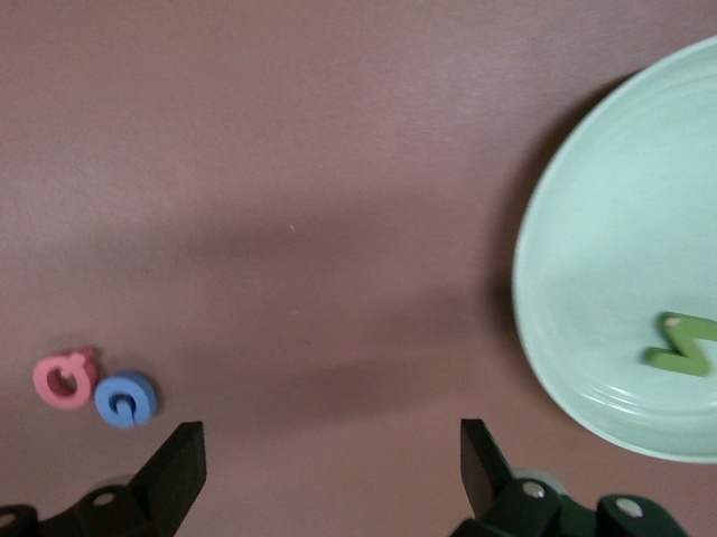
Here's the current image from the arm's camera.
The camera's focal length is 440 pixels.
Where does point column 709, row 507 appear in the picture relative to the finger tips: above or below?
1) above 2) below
2) below
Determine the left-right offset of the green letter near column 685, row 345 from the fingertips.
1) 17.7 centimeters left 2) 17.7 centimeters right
2) 17.7 centimeters right
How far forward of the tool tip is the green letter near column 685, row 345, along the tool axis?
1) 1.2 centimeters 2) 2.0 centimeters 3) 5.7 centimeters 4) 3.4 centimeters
3) 5.7 centimeters
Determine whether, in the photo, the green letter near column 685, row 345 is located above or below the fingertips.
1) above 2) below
1) above
